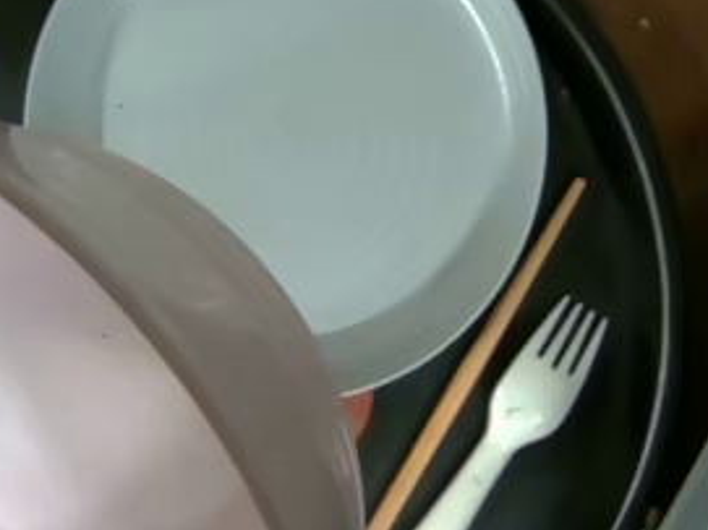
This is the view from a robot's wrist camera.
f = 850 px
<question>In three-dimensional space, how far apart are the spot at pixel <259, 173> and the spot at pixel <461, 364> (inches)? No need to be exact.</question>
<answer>I get 4 inches.</answer>
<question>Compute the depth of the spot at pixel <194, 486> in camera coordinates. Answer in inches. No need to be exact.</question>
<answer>Maybe 5 inches.</answer>
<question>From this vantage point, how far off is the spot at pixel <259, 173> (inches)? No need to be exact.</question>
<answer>I'd estimate 12 inches.</answer>
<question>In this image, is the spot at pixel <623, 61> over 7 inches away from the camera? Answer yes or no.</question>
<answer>Yes</answer>
